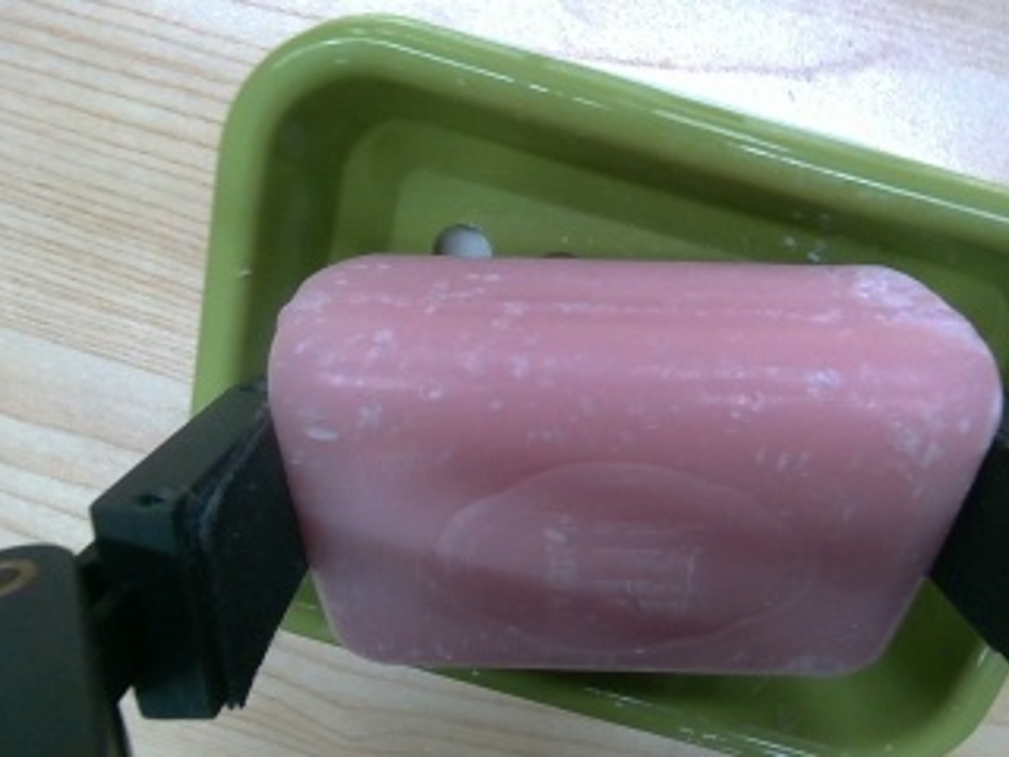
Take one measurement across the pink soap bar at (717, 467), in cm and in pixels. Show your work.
True span ~ 7.3 cm
Endpoints: (286, 457), (973, 473)
Span in the image = sqrt((973 - 286)**2 + (473 - 457)**2) = 687 px
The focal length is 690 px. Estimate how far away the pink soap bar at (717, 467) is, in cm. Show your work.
Depth = focal length * true span / span in the image = 690 * 7.3 / 687 = 7.3 cm
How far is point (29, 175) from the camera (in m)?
0.127
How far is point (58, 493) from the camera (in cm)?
14.7
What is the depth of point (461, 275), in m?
0.073
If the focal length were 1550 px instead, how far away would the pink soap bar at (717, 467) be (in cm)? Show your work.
Depth = focal length * true span / span in the image = 1550 * 7.3 / 687 = 16.5 cm
